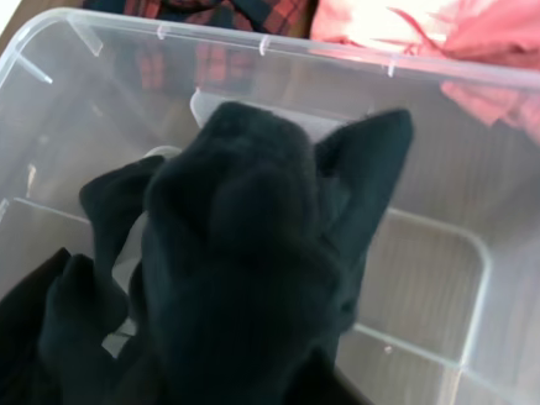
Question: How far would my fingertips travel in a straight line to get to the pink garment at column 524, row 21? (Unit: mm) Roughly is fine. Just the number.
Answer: 252

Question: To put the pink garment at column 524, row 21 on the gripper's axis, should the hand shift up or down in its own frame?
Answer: up

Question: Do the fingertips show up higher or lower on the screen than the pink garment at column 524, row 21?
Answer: lower

